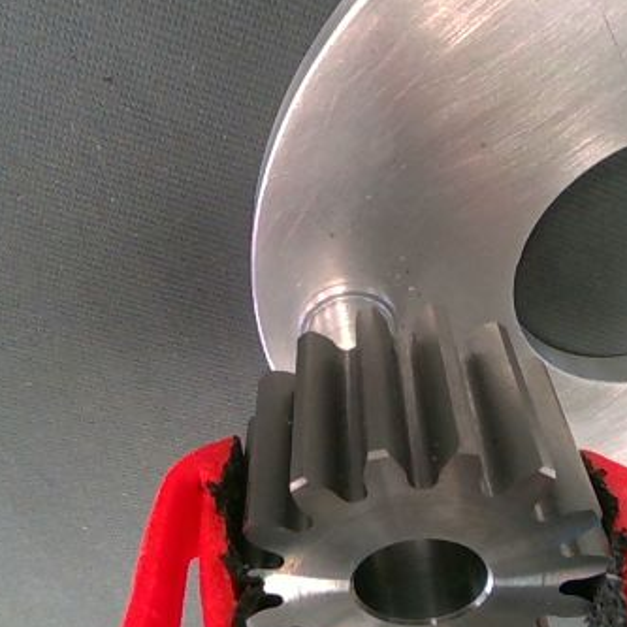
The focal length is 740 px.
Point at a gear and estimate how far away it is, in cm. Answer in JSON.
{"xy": [424, 503], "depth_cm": 7.6}
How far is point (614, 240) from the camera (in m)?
0.12
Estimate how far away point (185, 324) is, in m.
0.13
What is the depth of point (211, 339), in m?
0.13
